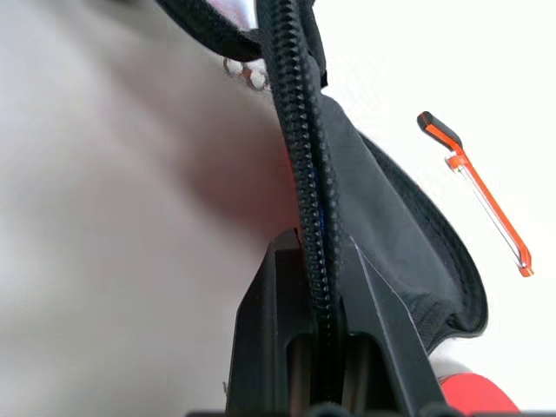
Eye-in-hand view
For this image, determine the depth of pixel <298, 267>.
Roughly 7.1 centimeters.
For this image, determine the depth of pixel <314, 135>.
Roughly 6.1 centimeters.
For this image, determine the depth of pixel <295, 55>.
Roughly 6.0 centimeters.
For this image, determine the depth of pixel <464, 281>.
Roughly 25.4 centimeters.
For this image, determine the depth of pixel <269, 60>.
Roughly 6.2 centimeters.
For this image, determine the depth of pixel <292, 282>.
Roughly 6.8 centimeters.
